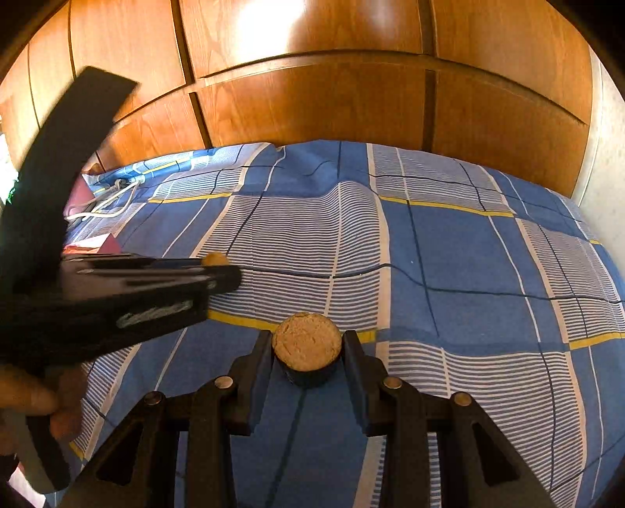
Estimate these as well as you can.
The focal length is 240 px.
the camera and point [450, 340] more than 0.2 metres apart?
no
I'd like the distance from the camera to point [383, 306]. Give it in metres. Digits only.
0.135
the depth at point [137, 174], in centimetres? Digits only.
42.8
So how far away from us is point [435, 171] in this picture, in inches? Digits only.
9.9
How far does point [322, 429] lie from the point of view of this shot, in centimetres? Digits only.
10.3
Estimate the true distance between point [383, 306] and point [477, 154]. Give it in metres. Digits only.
0.361
